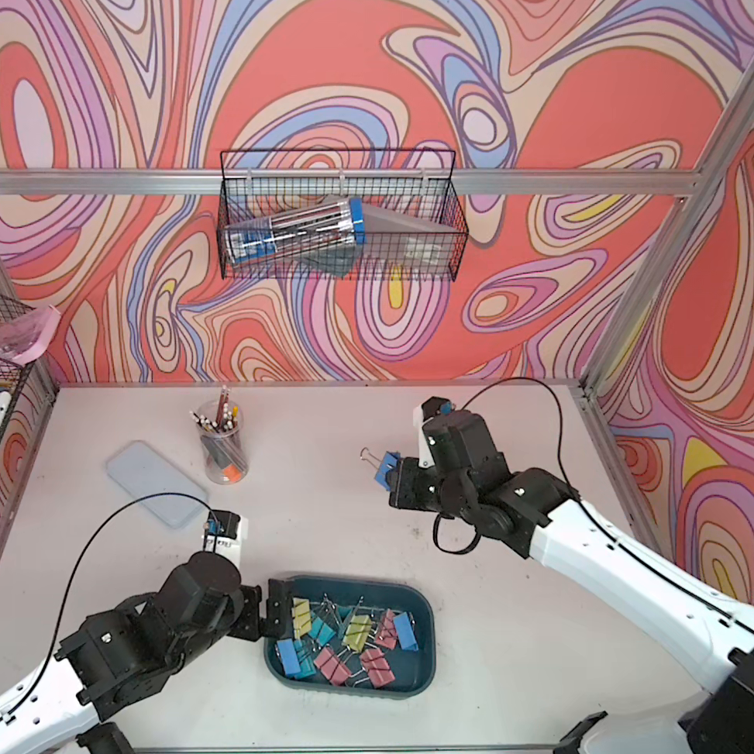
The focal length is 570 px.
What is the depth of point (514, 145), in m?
0.90
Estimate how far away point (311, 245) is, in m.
0.81
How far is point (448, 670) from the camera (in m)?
0.86
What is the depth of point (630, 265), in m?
1.06
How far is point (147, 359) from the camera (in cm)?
120.9
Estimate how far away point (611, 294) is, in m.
1.10
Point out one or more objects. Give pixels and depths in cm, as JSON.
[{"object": "green yellow binder clip", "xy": [358, 628], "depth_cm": 87.2}, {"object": "pink plastic item", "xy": [22, 339], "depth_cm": 78.6}, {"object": "clear tube with pens", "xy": [330, 227], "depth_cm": 79.7}, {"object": "clear cup with pens", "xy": [218, 426], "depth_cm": 94.5}]
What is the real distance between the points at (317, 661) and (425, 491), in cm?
33.0
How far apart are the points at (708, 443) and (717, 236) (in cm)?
33.5
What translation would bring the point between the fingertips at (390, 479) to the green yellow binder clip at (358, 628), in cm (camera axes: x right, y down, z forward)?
-4.2, 23.3, 4.9
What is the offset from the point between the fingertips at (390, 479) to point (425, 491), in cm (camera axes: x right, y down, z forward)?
2.1, 0.6, -12.9
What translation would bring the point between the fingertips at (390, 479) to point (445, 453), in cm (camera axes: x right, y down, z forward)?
2.5, -4.2, -20.1
